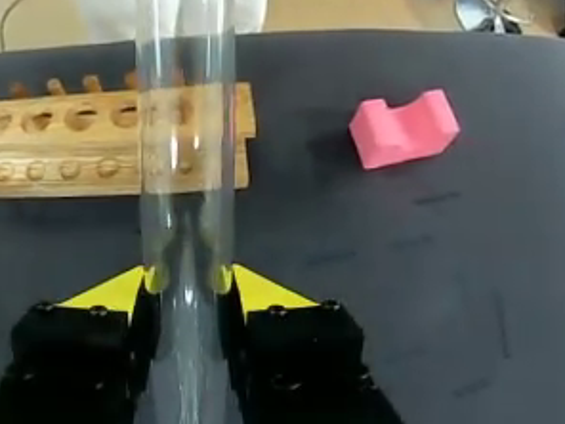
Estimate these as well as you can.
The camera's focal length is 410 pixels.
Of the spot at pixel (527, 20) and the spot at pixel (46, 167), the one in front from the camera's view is the spot at pixel (46, 167).
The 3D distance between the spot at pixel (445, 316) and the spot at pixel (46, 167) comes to 0.330 m.
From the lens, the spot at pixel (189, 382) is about 0.097 m away.
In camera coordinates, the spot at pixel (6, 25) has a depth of 1.221 m.
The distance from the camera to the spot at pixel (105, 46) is 0.332 m.
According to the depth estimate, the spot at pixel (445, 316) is 0.294 m from the camera.
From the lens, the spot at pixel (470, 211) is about 0.325 m away.
